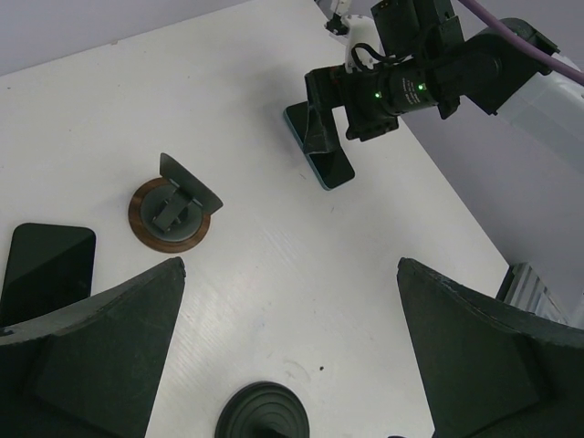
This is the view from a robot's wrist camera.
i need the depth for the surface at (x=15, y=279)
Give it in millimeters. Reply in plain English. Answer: The distance between the lens and the surface at (x=15, y=279) is 330 millimeters.
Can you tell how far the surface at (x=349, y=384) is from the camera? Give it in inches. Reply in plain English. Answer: Relative to the camera, the surface at (x=349, y=384) sits at a depth of 18.8 inches.
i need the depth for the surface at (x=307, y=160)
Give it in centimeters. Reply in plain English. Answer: The distance between the lens and the surface at (x=307, y=160) is 55.5 centimeters.
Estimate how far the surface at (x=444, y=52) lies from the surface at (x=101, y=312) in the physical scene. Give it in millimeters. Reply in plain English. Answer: Between the surface at (x=101, y=312) and the surface at (x=444, y=52), the distance is 371 millimeters.
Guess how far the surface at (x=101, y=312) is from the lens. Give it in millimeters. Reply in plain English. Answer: The distance between the lens and the surface at (x=101, y=312) is 89 millimeters.
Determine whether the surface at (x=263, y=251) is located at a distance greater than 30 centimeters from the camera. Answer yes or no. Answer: yes
